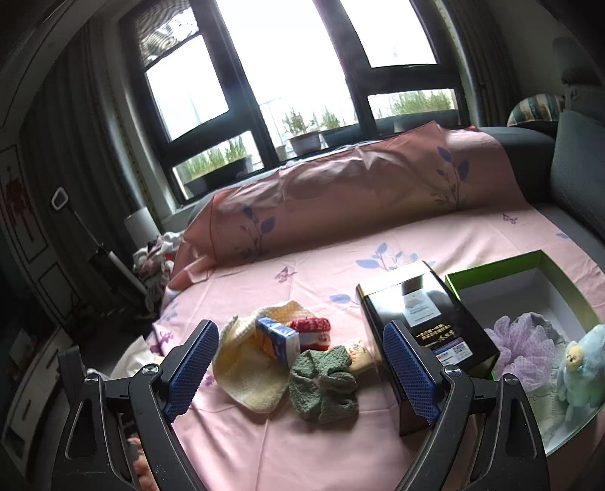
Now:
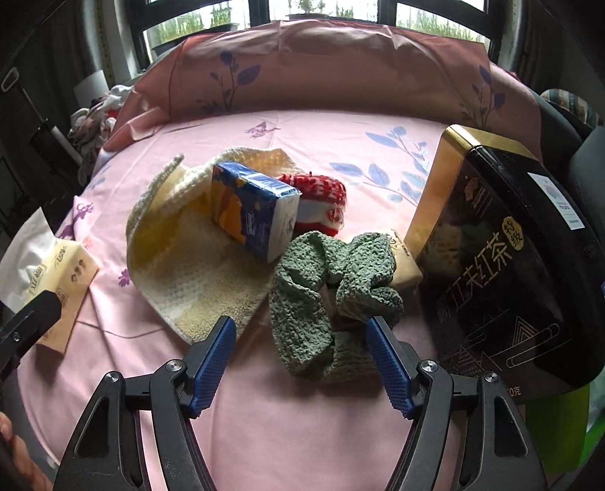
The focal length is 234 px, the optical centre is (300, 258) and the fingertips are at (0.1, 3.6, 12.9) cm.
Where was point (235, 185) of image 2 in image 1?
[267, 332]
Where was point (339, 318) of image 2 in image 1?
[324, 390]
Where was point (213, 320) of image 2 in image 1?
[263, 397]
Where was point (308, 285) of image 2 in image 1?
[306, 376]
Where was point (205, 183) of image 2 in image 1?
[252, 329]
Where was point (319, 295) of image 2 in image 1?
[312, 380]
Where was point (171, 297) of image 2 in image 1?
[240, 389]
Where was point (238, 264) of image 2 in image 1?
[275, 370]
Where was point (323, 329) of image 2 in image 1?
[315, 396]
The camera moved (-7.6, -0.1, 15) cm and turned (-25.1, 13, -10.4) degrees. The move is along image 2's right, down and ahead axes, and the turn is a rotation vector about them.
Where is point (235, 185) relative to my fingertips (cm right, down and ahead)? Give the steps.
Match in image 1: (267, 332)
Lens distortion: too large to triangulate
Depth by eye ≈ 14.8 cm
Right of the camera ≈ -4.4 cm
Down from the camera ≈ -5.0 cm
Offset = (right, down, depth) - fingertips = (-4.4, -5.0, 14.8) - (0.1, 3.6, 12.9) = (-4.5, -8.6, 1.9) cm
Between the fingers? no
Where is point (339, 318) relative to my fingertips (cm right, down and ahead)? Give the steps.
Match in image 1: (324, 390)
Lens distortion: noticeable, but triangulation still works here
With the camera's turn undone = (324, 390) rotated by (25.1, -13, 10.4) degrees = (258, 274)
Disparity in x = 258 - 339 = -81 px
Pixels from centre = 258 - 300 = -42 px
Depth = (focal length * move right - pixels from centre * move ahead) / disparity = (234 * (-7.6) - (-42) * 15) / (-81) = (-1778.4 - (-630)) / (-81) = -1148.4 / (-81) = 14.2 cm
Right of the camera ≈ 2.4 cm
Down from the camera ≈ 3.8 cm
Offset = (right, down, depth) - fingertips = (2.4, 3.8, 14.2) - (0.1, 3.6, 12.9) = (2.3, 0.2, 1.3) cm
Between the fingers? maybe
